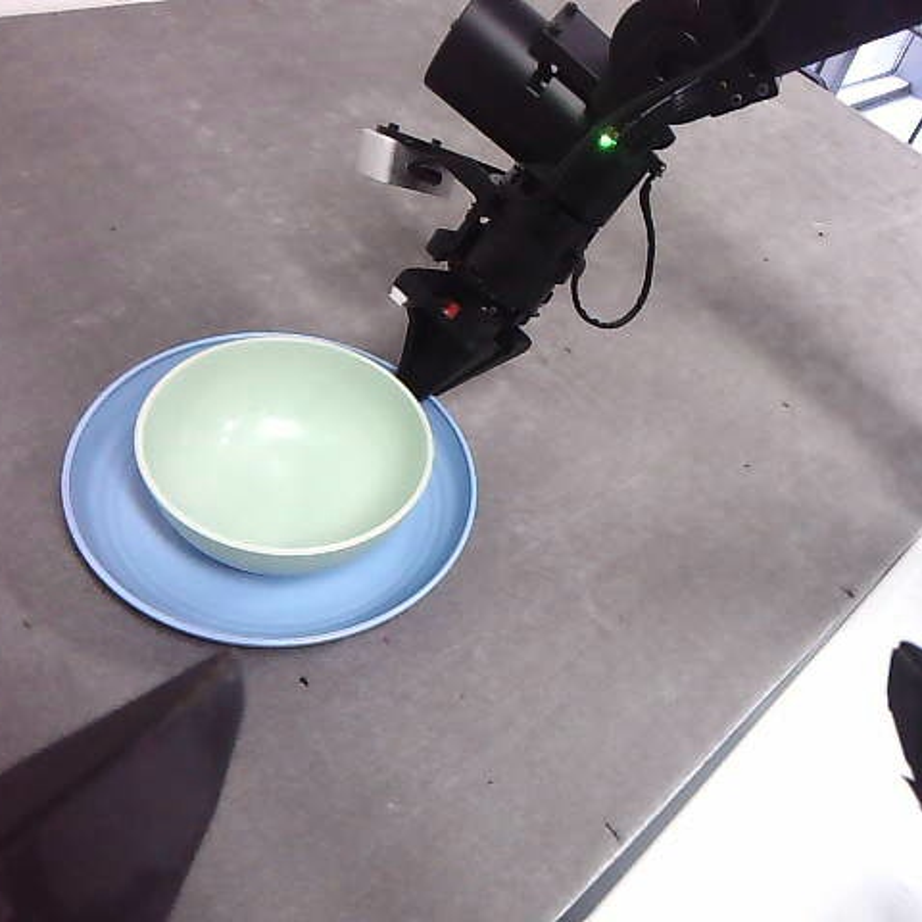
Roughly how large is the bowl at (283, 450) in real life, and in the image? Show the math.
Real size ≈ 14.2 cm
Edges: (174, 525), (390, 372)
Apparent size = √((390 − 174)² + (525 − 372)²) = 265 px
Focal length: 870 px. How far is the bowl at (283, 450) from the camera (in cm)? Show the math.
Distance = focal length × real size / apparent size = 870 × 14.2 / 265 = 46.6 cm
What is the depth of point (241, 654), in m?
0.411
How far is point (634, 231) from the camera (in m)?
0.745
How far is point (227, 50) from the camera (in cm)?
76.8
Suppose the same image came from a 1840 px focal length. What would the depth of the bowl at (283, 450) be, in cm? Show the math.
Distance = focal length × real size / apparent size = 1840 × 14.2 / 265 = 98.6 cm
